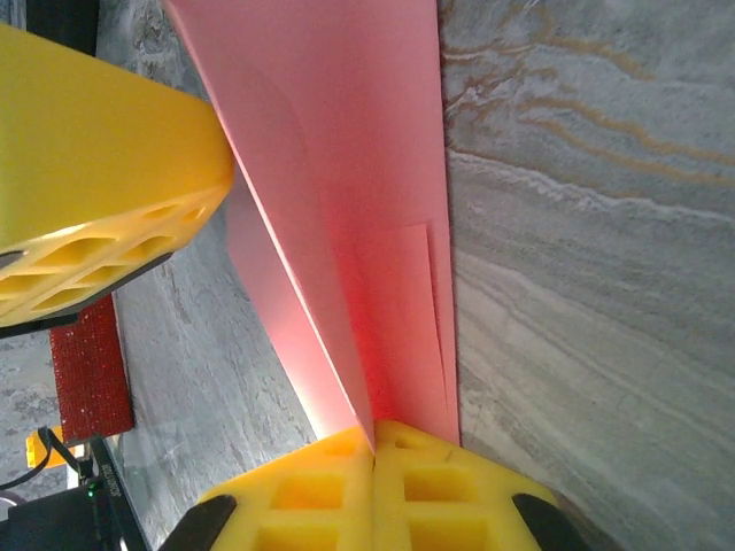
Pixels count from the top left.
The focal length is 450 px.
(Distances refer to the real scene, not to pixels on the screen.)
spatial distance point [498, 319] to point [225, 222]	116 mm
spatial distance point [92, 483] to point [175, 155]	375 mm
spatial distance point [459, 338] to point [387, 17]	65 mm
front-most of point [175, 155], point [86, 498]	Point [175, 155]
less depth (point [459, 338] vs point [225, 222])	Point [459, 338]
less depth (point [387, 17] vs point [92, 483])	Point [387, 17]
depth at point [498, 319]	77 mm
